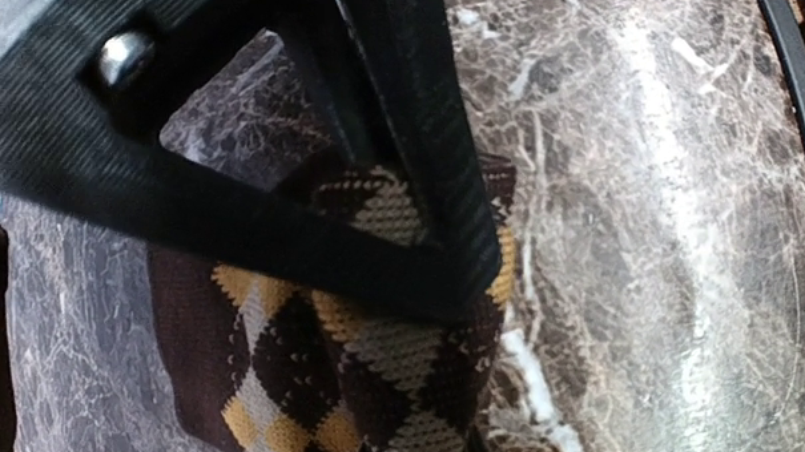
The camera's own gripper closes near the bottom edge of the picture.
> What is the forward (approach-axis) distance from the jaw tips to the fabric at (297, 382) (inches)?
approximately 0.3 inches
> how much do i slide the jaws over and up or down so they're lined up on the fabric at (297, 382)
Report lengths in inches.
left by 1.1 inches and up by 0.3 inches
